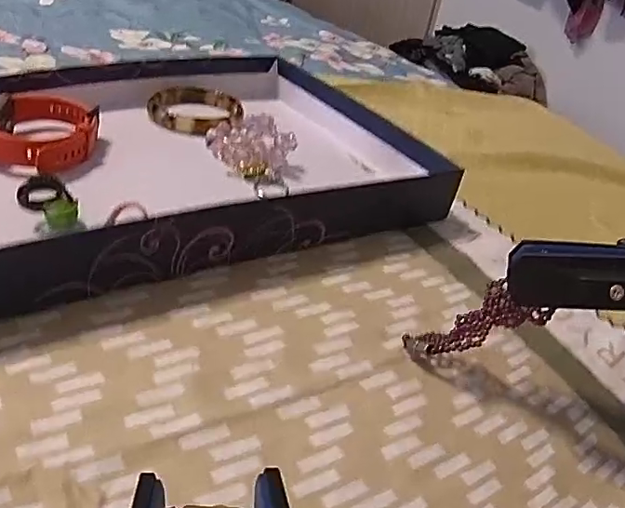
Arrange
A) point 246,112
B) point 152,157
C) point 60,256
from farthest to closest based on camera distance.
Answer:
point 246,112 → point 152,157 → point 60,256

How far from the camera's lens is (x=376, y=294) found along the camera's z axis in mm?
250

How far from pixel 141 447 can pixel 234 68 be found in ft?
1.029

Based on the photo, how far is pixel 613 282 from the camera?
173 mm

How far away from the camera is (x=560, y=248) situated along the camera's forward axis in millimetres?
193

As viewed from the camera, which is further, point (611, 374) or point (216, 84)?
point (216, 84)

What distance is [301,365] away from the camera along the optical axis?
20.3 cm

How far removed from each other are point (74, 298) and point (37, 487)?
82 mm

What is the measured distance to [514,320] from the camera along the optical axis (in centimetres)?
20.4

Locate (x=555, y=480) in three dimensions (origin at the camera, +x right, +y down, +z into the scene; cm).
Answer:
(9.3, 7.8, 18.6)

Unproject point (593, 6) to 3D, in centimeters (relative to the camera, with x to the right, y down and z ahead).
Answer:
(90.2, -79.2, 152.0)

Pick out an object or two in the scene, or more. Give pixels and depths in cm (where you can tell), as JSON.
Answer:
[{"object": "dark blue tray", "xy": [143, 271], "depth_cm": 21.4}, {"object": "orange watch band", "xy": [40, 135]}, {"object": "bracelet", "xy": [466, 330]}, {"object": "green stone", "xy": [62, 210], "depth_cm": 23.2}, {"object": "tortoiseshell bangle", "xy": [196, 107]}]

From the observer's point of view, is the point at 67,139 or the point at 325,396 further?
the point at 67,139

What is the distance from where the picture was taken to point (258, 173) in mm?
308

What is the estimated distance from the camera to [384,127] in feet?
1.166

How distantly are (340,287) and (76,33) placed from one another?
0.802 meters

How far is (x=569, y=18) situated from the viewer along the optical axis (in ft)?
5.239

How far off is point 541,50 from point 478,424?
1876mm
